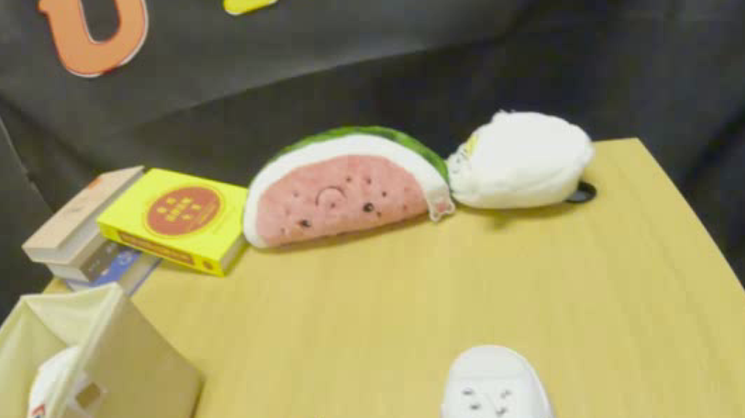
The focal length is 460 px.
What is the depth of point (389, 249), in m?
0.59
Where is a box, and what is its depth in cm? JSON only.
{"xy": [66, 242], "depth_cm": 56.8}
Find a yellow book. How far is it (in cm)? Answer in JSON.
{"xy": [173, 214], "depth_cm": 63.6}
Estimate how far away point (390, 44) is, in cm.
73.9
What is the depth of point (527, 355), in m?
0.40
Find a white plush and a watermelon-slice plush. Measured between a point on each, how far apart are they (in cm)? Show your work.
White plush: at (517, 165), depth ≈ 54.2 cm
Watermelon-slice plush: at (354, 179), depth ≈ 58.3 cm
Offset in the image plane ≈ 20.6 cm
Depth offset = 58.3 - 54.2 = 4.1 cm
Total distance = √(offset in the image plane² + depth offset²) = √(20.6² + 4.1²) = 21.0 cm
